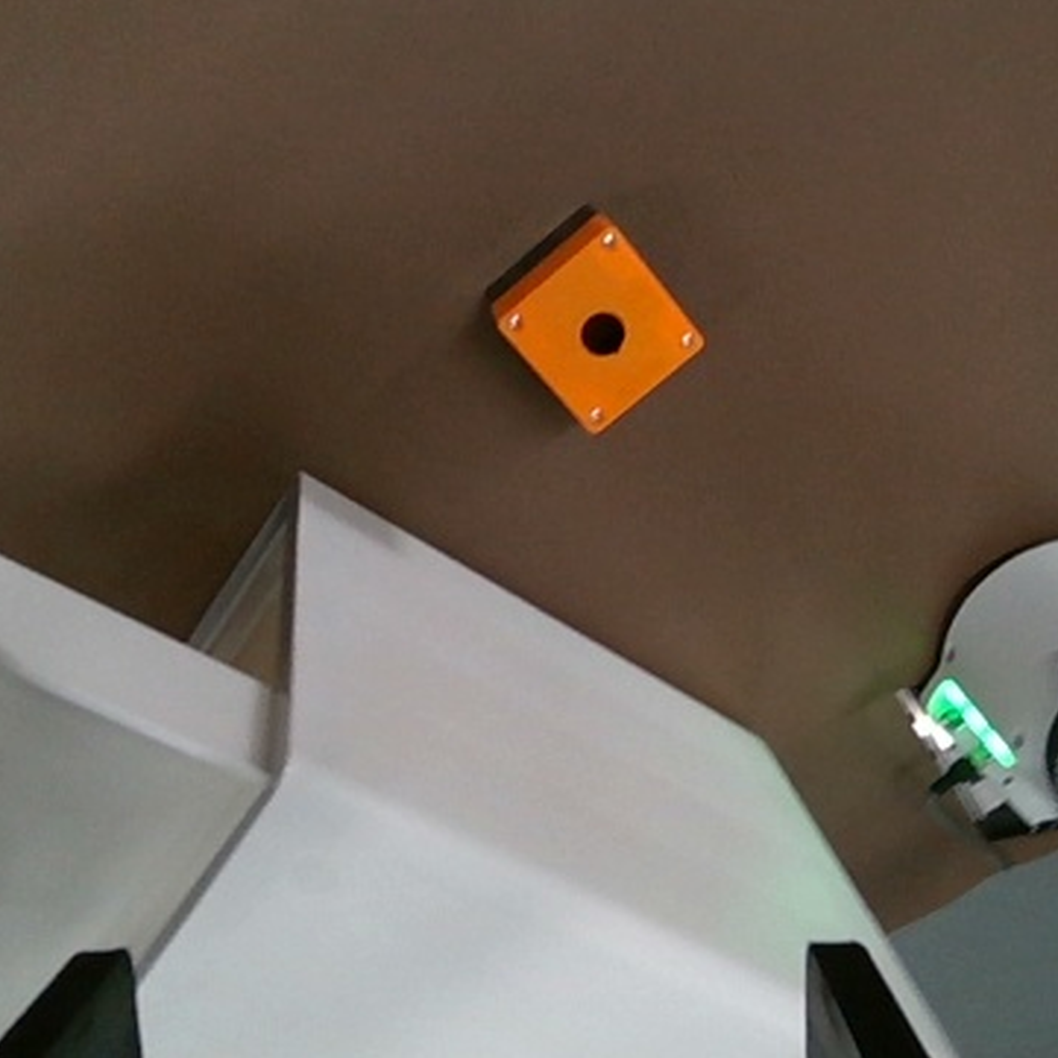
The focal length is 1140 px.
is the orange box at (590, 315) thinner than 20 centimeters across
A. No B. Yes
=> B
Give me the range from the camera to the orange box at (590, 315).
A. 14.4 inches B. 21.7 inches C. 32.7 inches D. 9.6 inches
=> B
